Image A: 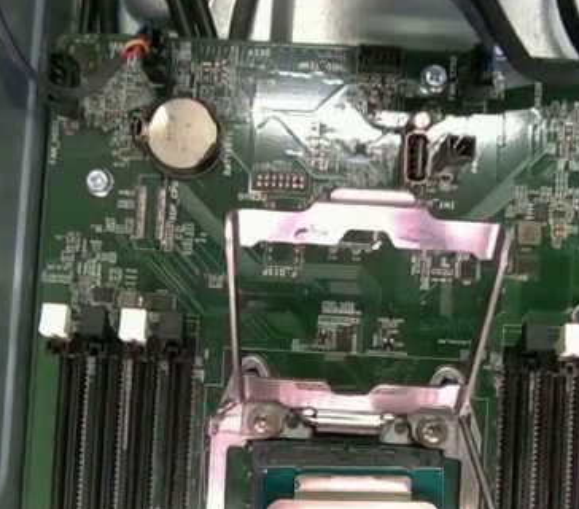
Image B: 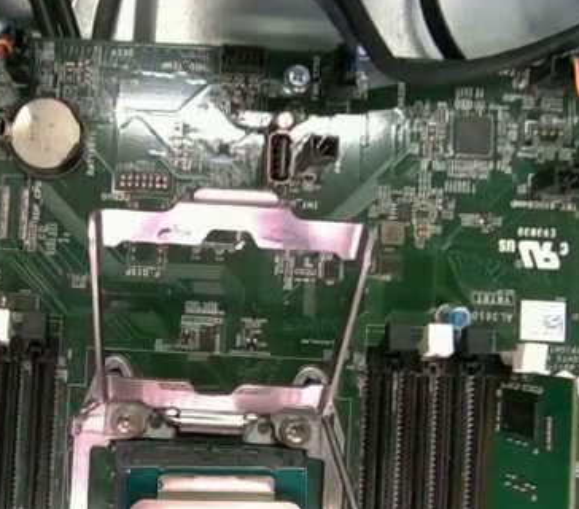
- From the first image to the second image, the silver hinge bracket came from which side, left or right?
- right
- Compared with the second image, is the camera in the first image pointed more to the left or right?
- left
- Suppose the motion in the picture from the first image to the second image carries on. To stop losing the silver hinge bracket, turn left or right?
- left
